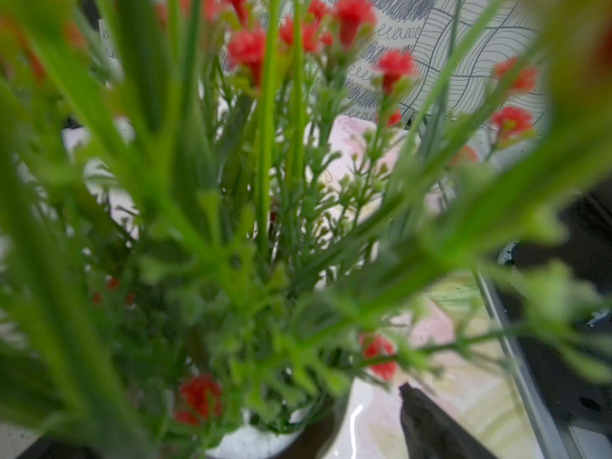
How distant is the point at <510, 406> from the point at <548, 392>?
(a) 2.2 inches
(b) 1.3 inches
b
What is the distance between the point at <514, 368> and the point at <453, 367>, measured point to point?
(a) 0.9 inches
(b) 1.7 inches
b
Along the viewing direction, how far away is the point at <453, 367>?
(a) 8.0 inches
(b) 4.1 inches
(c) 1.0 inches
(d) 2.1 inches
a
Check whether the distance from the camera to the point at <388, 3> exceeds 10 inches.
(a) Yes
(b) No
a
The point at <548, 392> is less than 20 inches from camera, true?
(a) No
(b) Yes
b
